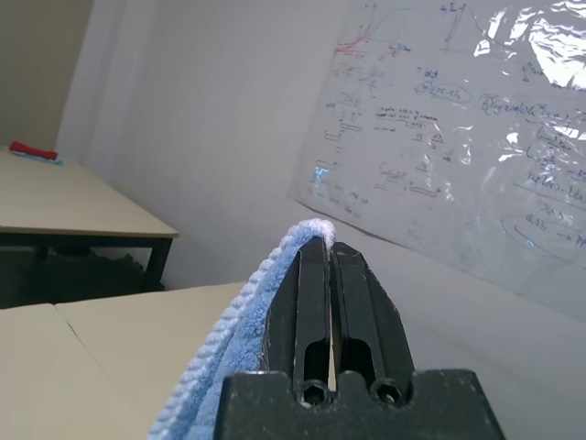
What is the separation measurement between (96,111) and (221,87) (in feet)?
3.254

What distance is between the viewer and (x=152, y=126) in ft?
7.064

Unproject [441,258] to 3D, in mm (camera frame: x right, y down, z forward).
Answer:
(525, 129, 1227)

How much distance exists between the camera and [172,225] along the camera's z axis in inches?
80.21

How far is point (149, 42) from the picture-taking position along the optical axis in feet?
7.216

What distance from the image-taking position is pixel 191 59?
198.6 centimetres

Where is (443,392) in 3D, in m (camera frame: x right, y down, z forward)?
(0.027, 0.030, 0.062)

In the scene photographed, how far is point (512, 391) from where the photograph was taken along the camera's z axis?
1.103m

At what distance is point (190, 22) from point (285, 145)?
1002 mm

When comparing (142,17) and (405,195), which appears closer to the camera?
(405,195)

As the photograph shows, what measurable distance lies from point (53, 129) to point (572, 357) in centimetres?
267.0

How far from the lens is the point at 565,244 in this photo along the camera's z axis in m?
1.038

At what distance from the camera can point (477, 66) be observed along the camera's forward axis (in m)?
1.186

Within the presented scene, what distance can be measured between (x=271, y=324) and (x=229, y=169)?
5.818 ft

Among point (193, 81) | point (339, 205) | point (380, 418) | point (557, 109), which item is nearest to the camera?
point (380, 418)

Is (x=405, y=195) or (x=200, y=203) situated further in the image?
(x=200, y=203)

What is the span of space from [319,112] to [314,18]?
0.418 m

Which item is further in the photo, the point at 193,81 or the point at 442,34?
the point at 193,81

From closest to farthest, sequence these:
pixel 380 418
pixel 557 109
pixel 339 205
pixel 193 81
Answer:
pixel 380 418 → pixel 557 109 → pixel 339 205 → pixel 193 81

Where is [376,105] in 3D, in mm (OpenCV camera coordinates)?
(342, -442, 1384)

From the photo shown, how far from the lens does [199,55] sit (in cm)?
195.5

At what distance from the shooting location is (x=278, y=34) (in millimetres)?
1666

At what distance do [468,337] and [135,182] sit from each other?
1959mm
